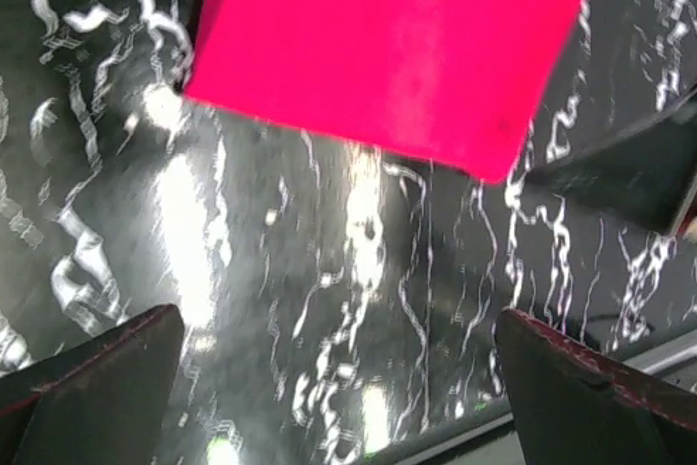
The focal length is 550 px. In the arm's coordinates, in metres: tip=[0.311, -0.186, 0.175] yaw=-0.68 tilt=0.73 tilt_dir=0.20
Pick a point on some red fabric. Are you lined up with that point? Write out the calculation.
Red fabric: at (401, 27)
Where the gripper would land if lowered vertically: (181, 192)
Offset right in the image ~ 0.116 m
Offset up in the image ~ 0.084 m
Image right, in the arm's axes = (cos(yaw), sin(yaw)) = (cos(-0.68), sin(-0.68)) = (0.778, -0.629)
Image up, in the arm's axes = (-sin(yaw), cos(yaw)) = (0.629, 0.778)
Move = offset right * image right + offset up * image up = 0.116 * (0.778, -0.629) + 0.084 * (0.629, 0.778) = (0.143, -0.008) m
Goal = tip + move = (0.311, -0.186) + (0.143, -0.008) = (0.454, -0.194) m
Distance to move = sqrt(0.143**2 + (-0.008)**2) = 0.143 m
Lined up (within 0.02 m)? 0.143 >= 0.02, so no
